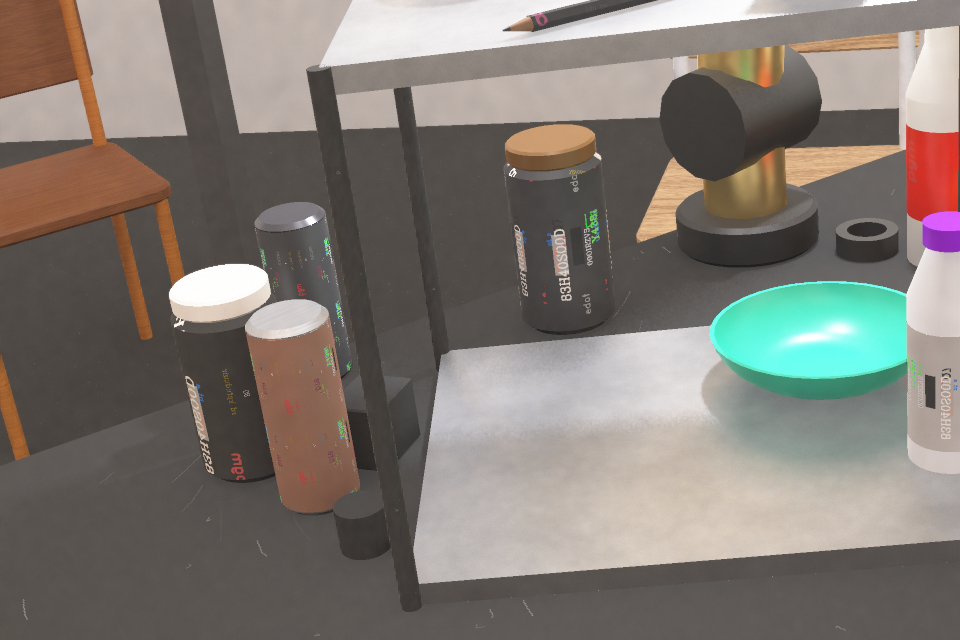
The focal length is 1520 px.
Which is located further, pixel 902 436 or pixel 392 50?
pixel 902 436

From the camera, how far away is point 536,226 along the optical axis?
45.24 inches

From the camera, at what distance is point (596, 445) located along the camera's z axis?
3.270 ft

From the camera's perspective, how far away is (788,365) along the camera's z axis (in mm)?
1056

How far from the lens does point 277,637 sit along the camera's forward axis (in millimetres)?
872

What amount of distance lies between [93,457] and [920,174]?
663mm

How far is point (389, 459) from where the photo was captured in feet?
2.746

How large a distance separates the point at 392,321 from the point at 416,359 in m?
2.179

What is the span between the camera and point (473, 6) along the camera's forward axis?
830 millimetres

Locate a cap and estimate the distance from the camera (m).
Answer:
(361, 525), 0.924 m

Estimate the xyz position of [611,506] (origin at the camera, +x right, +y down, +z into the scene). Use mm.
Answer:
(80, 113, 927)

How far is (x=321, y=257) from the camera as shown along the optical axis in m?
1.122

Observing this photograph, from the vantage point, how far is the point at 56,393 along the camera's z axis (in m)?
3.236

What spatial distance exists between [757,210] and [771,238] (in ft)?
0.099

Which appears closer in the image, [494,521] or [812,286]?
[494,521]

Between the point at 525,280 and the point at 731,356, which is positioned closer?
the point at 731,356

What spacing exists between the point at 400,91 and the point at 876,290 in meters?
0.364

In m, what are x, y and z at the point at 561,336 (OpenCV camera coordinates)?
(0.063, 0.013, 1.187)
